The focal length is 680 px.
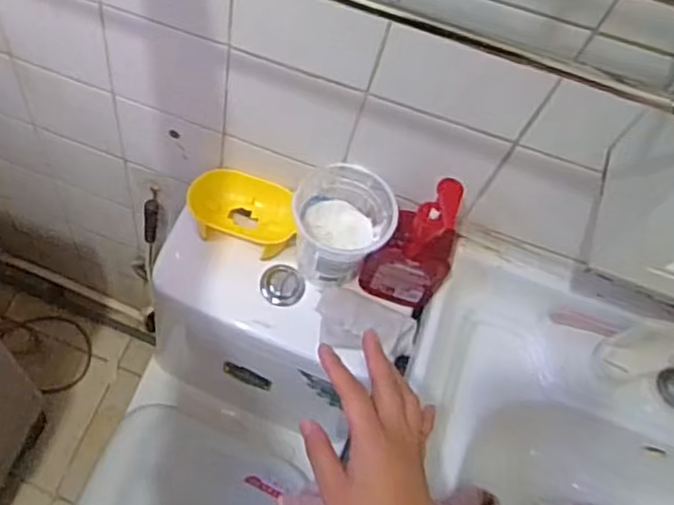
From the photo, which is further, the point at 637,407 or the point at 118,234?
the point at 118,234

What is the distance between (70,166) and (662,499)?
37.94 inches

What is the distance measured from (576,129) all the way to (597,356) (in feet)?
0.911

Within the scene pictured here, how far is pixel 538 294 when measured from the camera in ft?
2.944

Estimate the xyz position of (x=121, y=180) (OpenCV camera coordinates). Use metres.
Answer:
(-0.356, -0.117, 1.075)

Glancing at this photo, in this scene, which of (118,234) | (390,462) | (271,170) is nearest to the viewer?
(390,462)

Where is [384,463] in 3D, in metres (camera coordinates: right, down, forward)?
(0.029, 0.147, 0.495)

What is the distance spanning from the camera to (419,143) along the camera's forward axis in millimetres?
766

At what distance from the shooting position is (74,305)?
163.6 centimetres

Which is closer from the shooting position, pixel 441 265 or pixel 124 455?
pixel 441 265

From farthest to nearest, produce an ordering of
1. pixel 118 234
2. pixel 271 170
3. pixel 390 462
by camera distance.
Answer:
1. pixel 118 234
2. pixel 271 170
3. pixel 390 462

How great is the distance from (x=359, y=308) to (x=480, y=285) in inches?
5.89

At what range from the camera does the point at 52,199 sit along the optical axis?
1.234 meters

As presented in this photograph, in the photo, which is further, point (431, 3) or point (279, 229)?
point (279, 229)

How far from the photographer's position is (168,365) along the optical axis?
3.918 ft

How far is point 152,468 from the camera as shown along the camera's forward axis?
104.0 cm

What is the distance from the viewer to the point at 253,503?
41.99 inches

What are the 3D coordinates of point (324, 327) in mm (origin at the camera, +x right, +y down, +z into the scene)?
(-20, 96, 896)

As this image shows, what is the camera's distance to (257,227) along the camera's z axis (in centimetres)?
91.7

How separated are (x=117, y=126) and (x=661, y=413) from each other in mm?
775

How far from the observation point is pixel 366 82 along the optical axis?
2.318 ft

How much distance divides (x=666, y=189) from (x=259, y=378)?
638mm

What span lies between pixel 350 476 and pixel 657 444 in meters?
0.551
